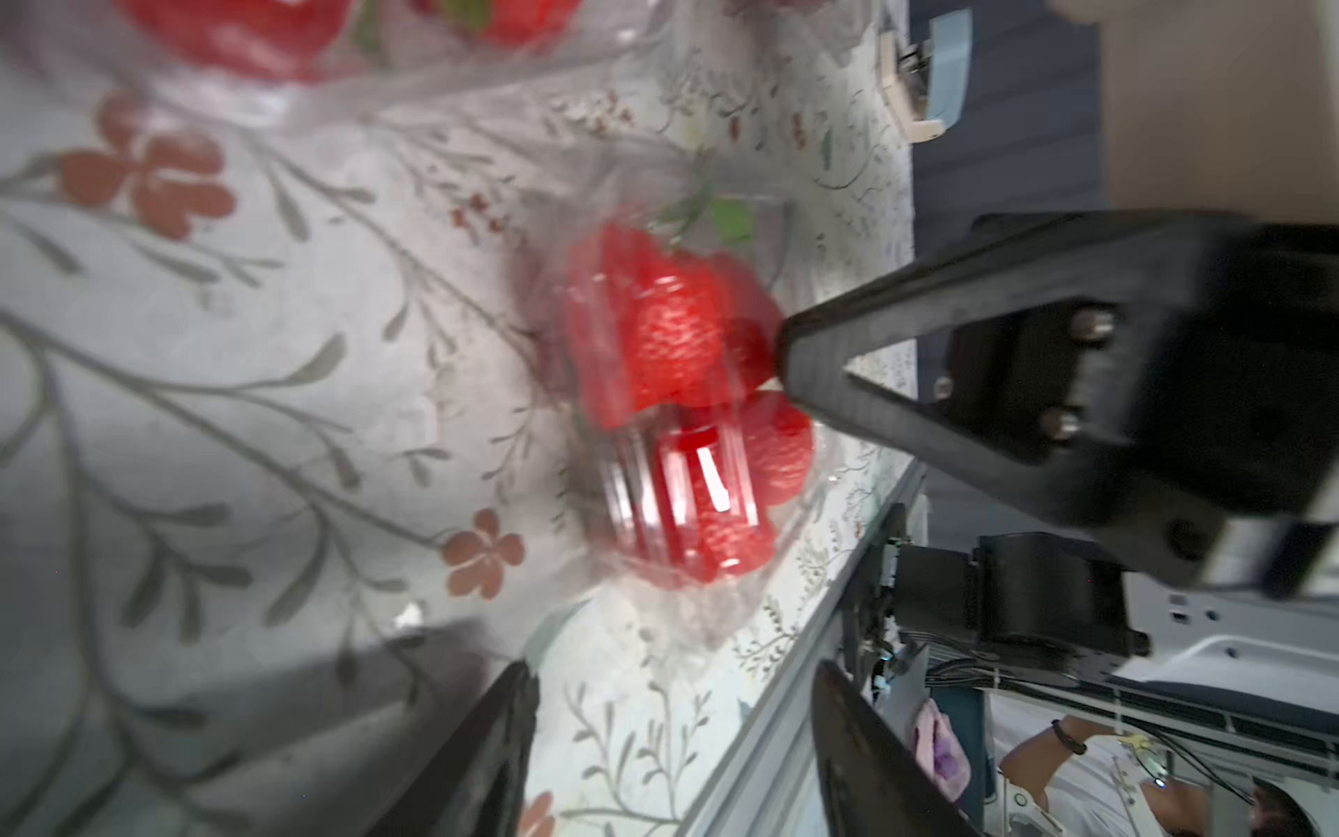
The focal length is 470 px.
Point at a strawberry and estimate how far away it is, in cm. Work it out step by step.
Position in the image: (778, 428)
Endpoints: (770, 390), (788, 500)
Size in pixels = sqrt((788 - 770)^2 + (500 - 390)^2) = 111 px
Actual size: about 2.8 cm
Distance from the camera = focal length * actual size / size in pixels = 470 * 2.8 / 111 = 11.9 cm
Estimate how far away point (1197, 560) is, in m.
0.086
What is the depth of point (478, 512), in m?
0.098
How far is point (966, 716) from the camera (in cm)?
64.1
